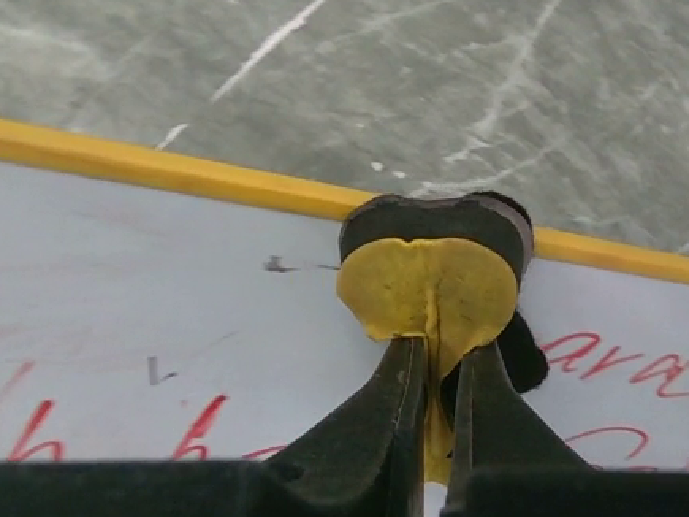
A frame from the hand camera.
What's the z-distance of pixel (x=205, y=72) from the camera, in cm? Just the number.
30.7
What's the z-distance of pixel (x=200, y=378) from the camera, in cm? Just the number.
19.8
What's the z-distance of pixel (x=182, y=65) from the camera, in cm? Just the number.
30.7
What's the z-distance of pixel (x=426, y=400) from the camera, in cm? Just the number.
9.8
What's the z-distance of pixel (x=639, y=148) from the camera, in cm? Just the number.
31.9
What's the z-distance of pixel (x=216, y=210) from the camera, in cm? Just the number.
16.7
